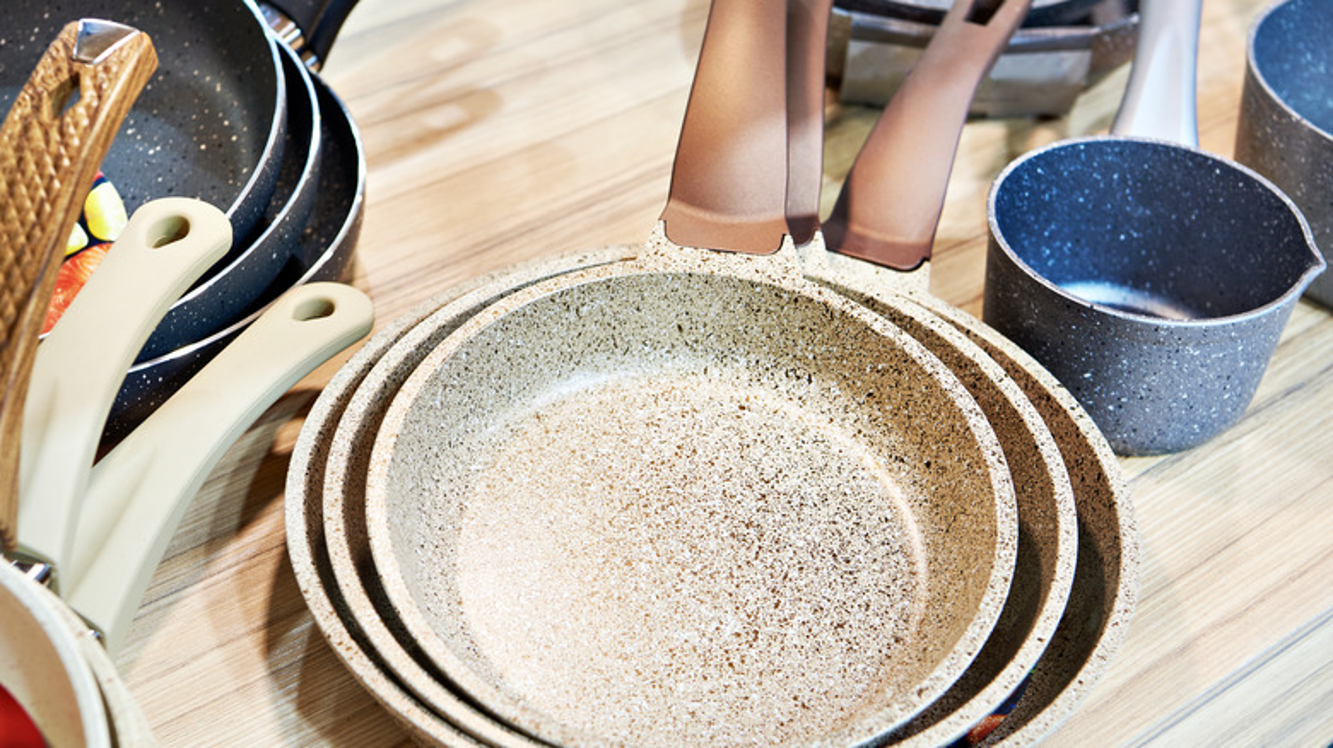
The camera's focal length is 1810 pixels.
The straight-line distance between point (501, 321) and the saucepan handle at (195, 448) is 12.9 cm.
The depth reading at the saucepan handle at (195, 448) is 65.6 cm.
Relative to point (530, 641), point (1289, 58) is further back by 25.0 cm.
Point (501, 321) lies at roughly 71.1 cm from the camera.
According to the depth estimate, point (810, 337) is 73.9 cm from the camera.
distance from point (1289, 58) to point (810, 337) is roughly 33.3 cm
